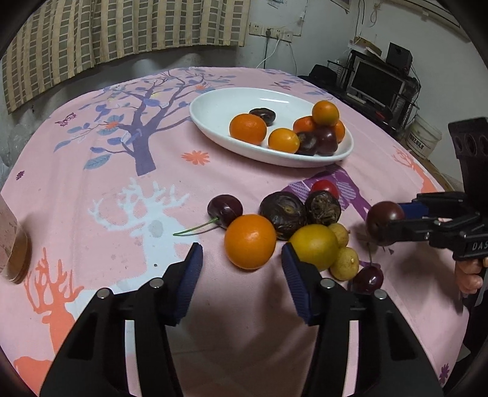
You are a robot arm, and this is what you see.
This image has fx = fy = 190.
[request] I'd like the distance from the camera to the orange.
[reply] From the viewpoint of this photo, the orange is 118 mm away.
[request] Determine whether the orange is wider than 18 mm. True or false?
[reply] true
